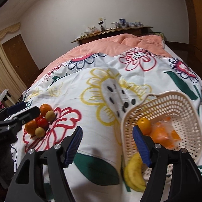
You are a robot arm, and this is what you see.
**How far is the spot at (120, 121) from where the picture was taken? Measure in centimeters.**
22 cm

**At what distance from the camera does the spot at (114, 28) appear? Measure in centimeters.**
179 cm

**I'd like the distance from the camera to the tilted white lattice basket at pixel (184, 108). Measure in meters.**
0.14 m

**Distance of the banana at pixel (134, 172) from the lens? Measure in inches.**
5 in

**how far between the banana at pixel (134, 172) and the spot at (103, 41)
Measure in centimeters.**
86 cm

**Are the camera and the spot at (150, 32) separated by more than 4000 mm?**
no

